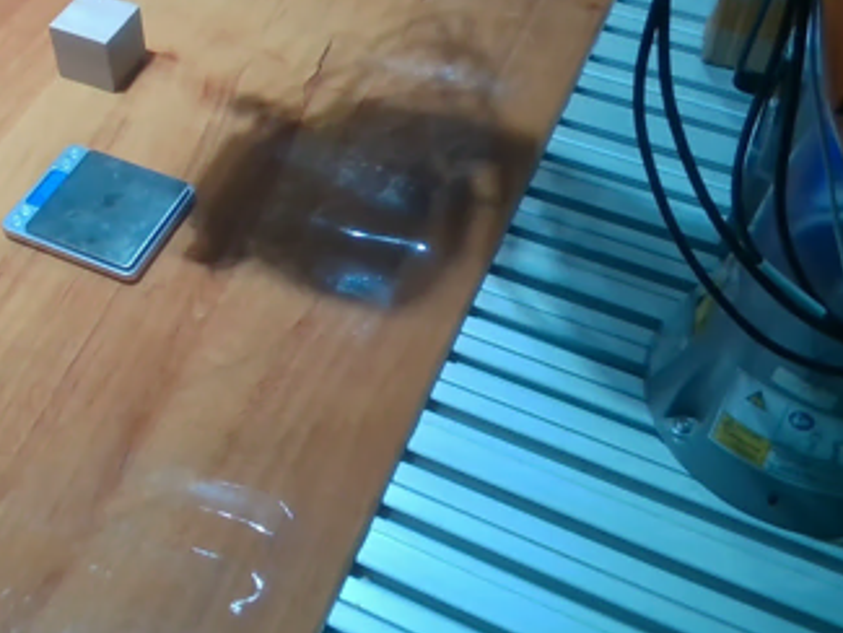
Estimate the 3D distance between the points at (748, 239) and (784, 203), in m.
0.03
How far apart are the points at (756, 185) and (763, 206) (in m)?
0.02
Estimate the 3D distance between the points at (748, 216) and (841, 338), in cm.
8.9
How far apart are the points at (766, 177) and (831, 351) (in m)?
0.11
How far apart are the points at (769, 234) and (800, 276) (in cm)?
3.1
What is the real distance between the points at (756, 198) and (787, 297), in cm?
6.4
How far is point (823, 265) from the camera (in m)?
0.67
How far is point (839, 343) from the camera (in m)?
0.67
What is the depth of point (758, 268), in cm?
69.9
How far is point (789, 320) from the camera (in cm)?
68.6
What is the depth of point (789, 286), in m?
0.68
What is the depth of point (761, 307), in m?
0.70
